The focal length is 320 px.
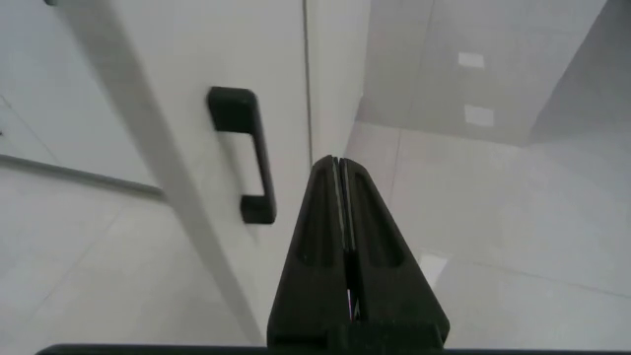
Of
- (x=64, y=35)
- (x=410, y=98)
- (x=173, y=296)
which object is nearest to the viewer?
(x=64, y=35)

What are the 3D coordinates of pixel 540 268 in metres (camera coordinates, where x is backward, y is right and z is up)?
(-0.889, 0.625, -0.252)

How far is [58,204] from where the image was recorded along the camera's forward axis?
106.8 cm

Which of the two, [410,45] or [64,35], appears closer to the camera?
[64,35]

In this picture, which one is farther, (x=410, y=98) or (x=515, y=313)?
(x=410, y=98)

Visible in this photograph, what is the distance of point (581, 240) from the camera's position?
37.56 inches

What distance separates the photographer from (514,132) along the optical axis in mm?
1154

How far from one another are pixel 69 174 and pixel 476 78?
1.306m

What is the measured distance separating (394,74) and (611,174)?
0.862 m

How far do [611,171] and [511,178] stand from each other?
15.11 inches

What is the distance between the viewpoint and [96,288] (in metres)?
0.849

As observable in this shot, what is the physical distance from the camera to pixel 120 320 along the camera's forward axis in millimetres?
785

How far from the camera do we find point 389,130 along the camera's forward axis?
128.5cm

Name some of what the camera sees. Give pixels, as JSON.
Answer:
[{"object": "black handle", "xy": [262, 151]}]

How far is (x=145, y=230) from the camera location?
3.219ft

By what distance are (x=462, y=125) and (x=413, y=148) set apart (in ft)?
0.640

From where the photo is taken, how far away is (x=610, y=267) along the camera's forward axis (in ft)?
2.921

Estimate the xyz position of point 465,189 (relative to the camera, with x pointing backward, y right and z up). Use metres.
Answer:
(-1.103, 0.516, -0.041)
